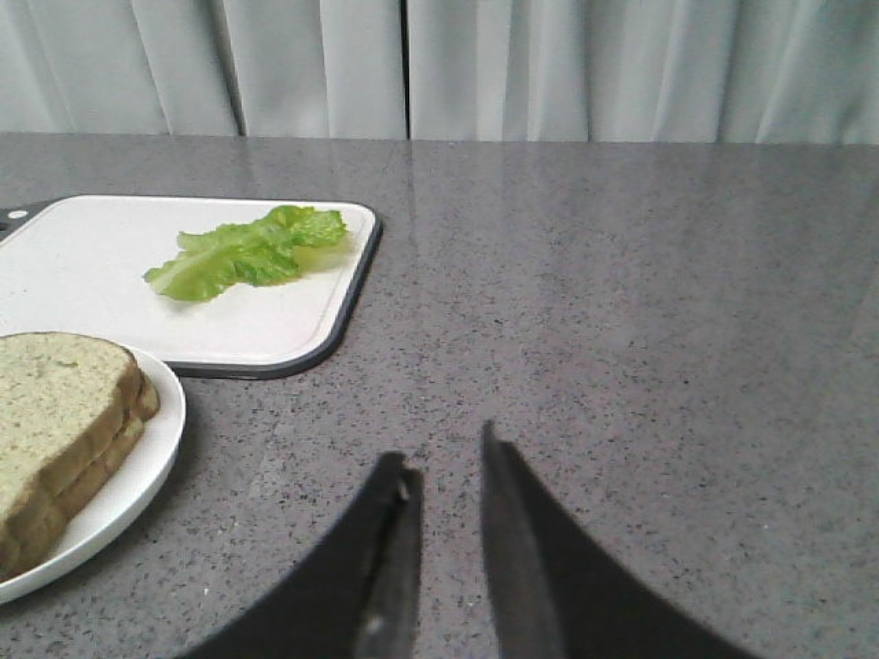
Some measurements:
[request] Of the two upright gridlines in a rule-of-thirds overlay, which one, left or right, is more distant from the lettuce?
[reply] right
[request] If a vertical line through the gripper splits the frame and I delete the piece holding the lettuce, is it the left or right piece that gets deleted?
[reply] left
